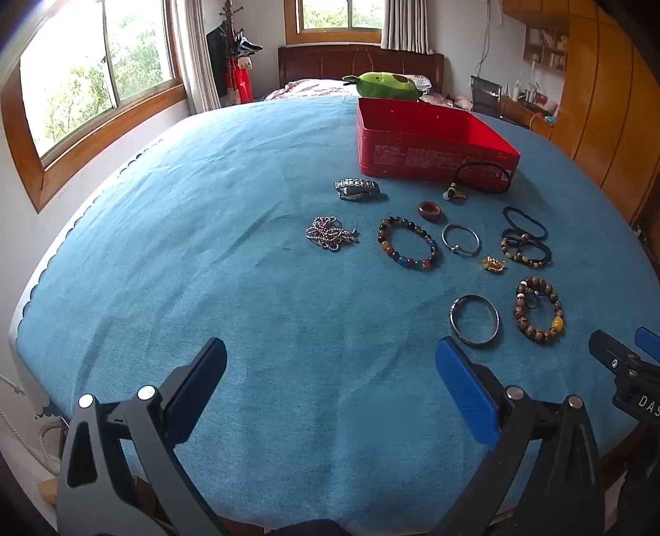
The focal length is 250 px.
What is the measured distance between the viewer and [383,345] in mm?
186

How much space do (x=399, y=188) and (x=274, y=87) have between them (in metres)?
2.883

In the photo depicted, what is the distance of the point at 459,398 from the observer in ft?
0.264

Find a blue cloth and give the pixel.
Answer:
(248, 289)

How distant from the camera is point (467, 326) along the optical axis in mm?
192

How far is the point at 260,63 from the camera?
206.2cm

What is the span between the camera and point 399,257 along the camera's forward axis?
240 millimetres

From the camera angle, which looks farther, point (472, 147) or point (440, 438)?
point (472, 147)

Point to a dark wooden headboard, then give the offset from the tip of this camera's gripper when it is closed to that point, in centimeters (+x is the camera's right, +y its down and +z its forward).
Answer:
[358, 61], offset (28.6, -231.2, 191.8)

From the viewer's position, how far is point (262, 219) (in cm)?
28.4

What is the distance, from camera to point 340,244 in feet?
0.843

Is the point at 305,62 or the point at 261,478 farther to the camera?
the point at 305,62

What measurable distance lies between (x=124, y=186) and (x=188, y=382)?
565 millimetres

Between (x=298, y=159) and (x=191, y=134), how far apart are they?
446 millimetres

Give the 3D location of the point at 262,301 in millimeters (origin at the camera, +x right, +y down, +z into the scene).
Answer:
(-60, 26, 215)

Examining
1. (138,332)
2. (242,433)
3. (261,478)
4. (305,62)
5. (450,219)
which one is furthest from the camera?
(305,62)

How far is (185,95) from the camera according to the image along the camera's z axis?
4.650 ft

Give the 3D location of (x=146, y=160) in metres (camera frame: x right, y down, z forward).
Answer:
(-0.478, -0.285, 0.477)

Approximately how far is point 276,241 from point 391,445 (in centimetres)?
21.7

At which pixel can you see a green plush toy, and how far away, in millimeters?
(385,85), 570 millimeters
